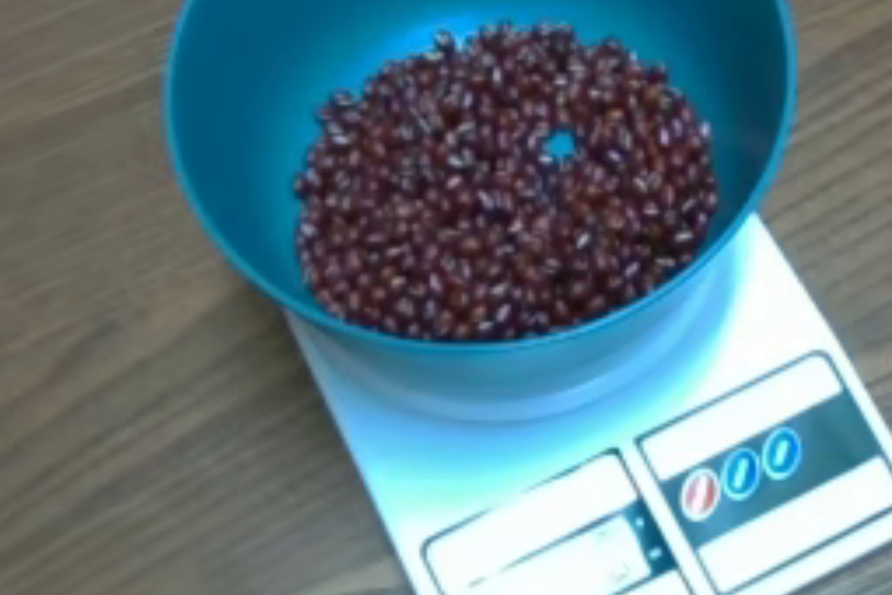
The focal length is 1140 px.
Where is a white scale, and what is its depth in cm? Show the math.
Position in the image: (617, 512)
Opposite edges: (389, 536), (825, 330)
Apparent size = sqrt((825 - 389)^2 + (536 - 330)^2) = 482 px
Actual size ≈ 15.1 cm
Distance from the camera = focal length * actual size / apparent size = 1140 * 15.1 / 482 = 35.7 cm
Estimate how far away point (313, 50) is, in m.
0.35
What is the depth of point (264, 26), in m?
0.34
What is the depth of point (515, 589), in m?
0.34
